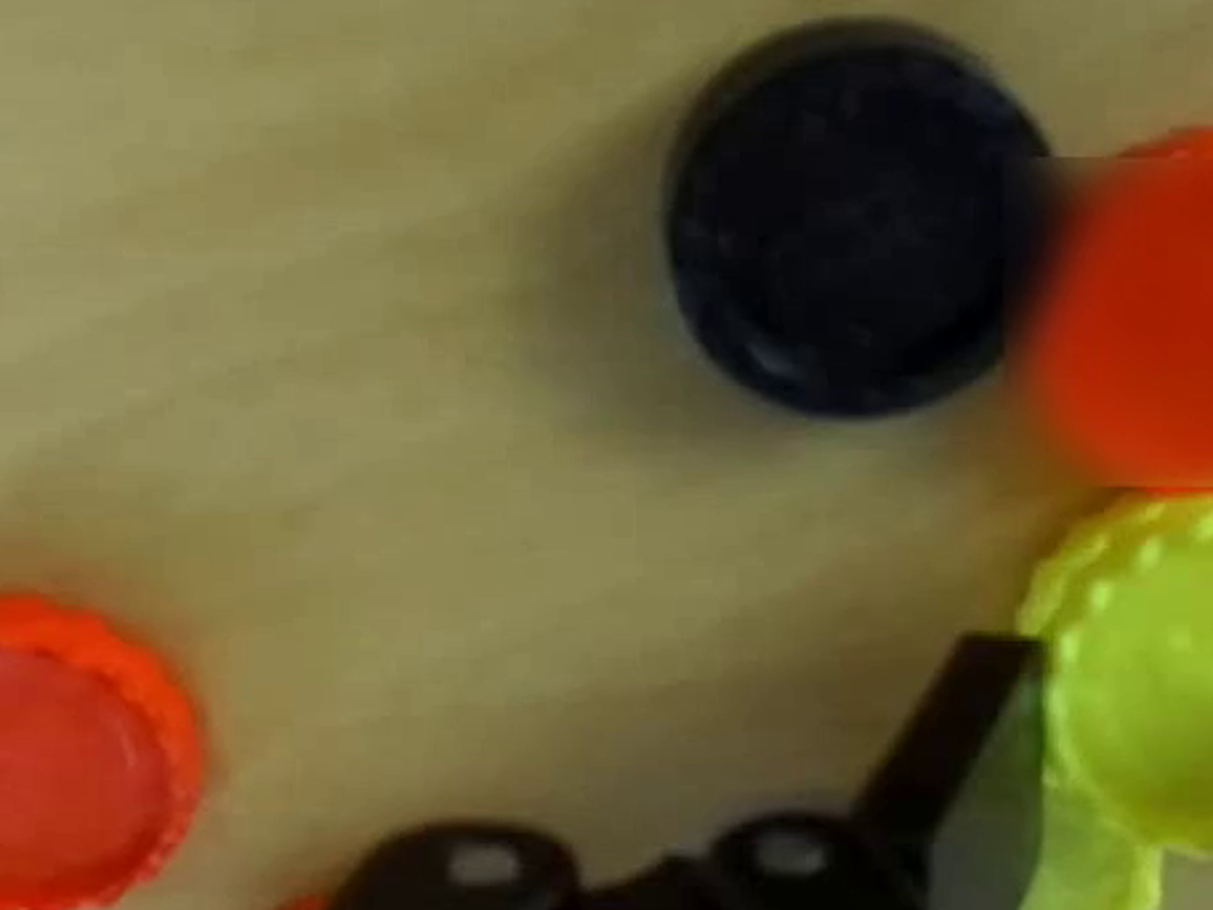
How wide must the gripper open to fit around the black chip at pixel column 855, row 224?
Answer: About 3.1 cm
